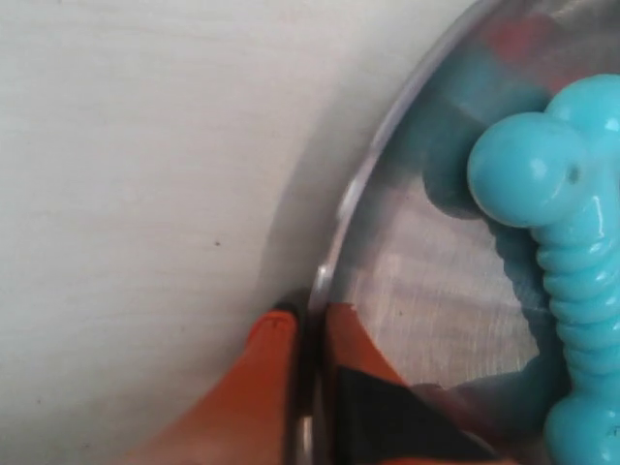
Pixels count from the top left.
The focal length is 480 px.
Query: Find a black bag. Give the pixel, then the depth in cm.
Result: Black bag not visible.
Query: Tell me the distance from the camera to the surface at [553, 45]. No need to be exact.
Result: About 14 centimeters.
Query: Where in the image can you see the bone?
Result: [552, 194]
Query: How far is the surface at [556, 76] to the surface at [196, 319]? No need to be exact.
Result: About 12 centimeters.
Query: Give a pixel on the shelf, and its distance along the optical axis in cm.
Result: Not in frame.
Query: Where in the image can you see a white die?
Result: Not in frame.
